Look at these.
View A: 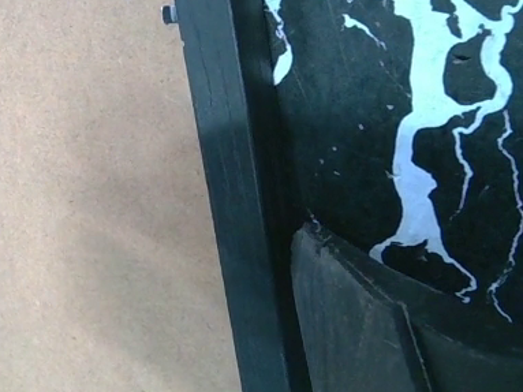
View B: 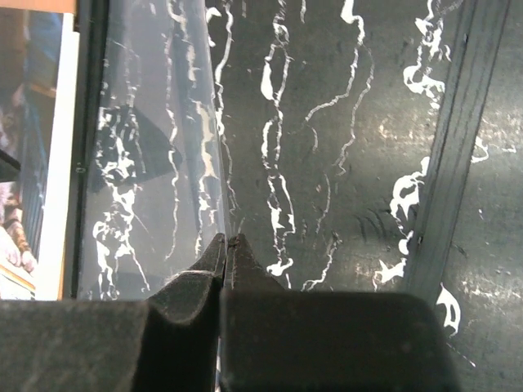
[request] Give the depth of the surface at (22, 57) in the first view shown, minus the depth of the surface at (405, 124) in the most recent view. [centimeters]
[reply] -5.4 cm.
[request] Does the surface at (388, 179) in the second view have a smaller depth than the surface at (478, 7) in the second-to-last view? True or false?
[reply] False.
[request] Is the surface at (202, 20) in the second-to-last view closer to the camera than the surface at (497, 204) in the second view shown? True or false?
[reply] True.
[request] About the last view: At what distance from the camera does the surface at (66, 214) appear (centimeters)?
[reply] Approximately 37.2 cm.
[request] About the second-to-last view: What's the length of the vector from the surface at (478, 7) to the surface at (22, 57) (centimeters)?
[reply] Approximately 12.6 cm.
